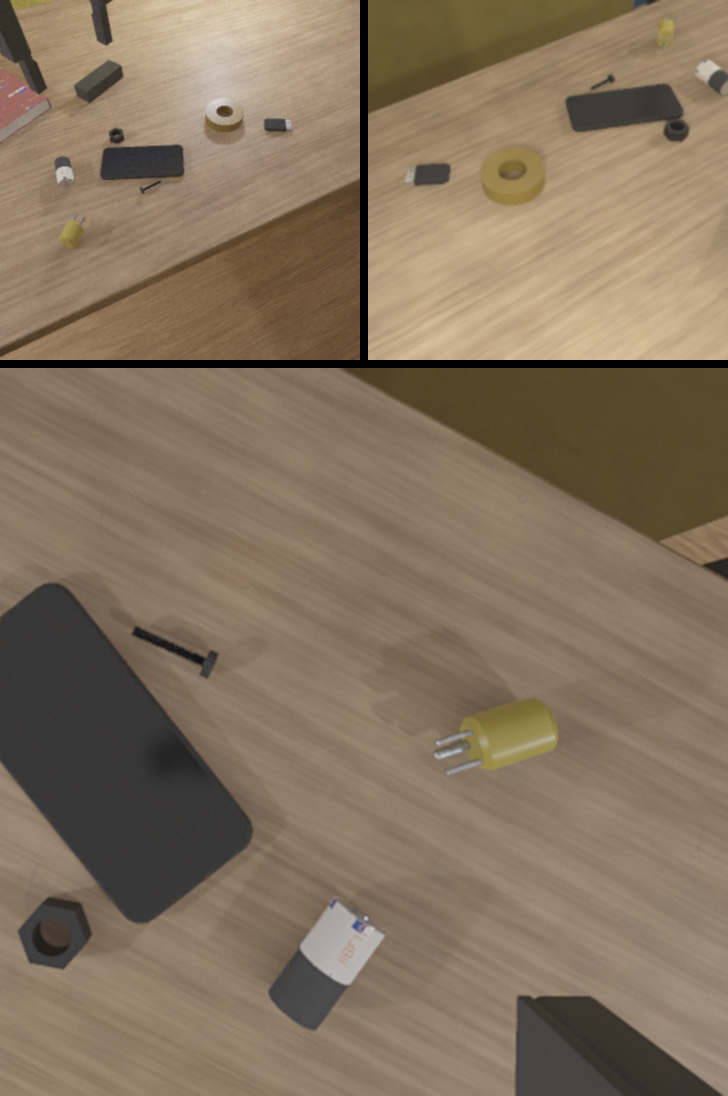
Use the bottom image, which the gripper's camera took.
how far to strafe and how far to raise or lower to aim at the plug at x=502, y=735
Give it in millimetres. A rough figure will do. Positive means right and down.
[112, -44]
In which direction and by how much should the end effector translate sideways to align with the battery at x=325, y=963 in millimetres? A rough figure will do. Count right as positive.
43
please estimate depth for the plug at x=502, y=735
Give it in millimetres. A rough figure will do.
314
